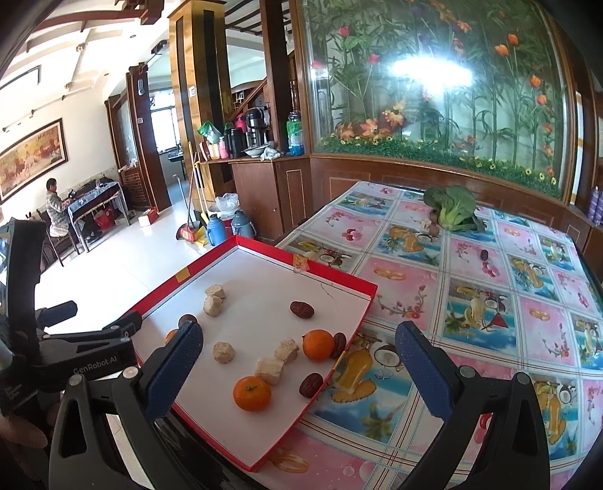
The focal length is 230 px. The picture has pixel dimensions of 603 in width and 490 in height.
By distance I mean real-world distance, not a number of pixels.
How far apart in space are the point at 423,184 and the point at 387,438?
1.33 m

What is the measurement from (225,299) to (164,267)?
1826 millimetres

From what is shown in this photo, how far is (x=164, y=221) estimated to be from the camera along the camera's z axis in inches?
107.76

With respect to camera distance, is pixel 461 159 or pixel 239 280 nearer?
pixel 239 280

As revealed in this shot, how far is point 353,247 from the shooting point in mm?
421

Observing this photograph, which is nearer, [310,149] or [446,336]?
[446,336]

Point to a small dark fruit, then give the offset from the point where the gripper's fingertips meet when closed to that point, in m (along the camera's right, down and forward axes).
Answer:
(483, 255), offset (0.349, -0.035, 0.210)

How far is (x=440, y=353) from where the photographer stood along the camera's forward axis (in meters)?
0.07

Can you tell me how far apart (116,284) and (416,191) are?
7.553 ft

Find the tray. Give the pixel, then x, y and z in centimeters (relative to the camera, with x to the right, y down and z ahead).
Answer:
(264, 251), at (-5.6, -0.5, 37.8)

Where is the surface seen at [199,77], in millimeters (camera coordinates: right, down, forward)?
(-867, -1553, 1446)

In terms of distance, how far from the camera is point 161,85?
338.9cm

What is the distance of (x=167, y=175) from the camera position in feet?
12.09

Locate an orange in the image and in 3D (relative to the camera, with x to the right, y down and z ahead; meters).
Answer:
[251,393], at (-0.041, 0.121, 0.174)

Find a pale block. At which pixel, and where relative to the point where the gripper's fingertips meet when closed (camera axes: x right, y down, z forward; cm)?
(270,370), offset (-2.8, 7.3, 7.1)

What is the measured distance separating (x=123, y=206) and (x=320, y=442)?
3.87 metres

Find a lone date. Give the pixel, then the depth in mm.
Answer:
[302,309], 278 mm

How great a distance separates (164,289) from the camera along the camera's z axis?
0.30 meters

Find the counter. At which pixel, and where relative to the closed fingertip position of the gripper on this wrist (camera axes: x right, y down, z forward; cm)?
(490, 302), offset (29.1, 3.5, 13.0)

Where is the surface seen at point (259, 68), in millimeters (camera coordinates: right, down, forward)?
(-903, -4316, 4055)

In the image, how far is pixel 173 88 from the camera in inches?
62.32

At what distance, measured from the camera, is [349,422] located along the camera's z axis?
17.1 centimetres

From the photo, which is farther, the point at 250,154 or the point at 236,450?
the point at 250,154
